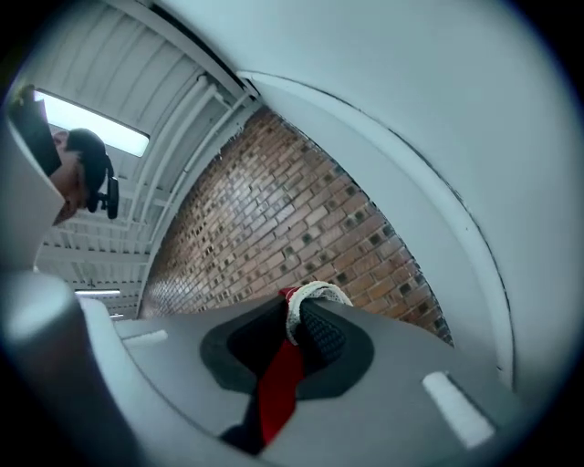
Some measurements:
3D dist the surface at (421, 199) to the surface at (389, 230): 0.325 meters
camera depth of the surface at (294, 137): 0.768 meters
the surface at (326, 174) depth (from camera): 0.657 meters
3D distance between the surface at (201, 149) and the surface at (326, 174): 1.150 meters
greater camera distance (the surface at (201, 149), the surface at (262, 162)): the surface at (201, 149)
